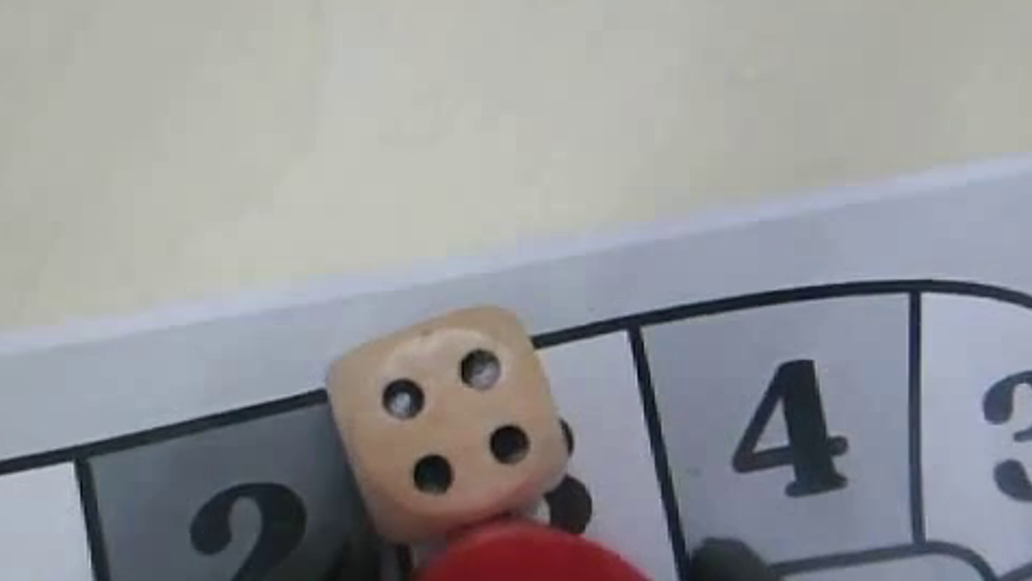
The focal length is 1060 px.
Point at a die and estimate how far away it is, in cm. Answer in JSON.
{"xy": [447, 419], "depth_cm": 14.6}
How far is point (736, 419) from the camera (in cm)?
18.0
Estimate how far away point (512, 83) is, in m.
0.181
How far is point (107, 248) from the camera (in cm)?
17.1
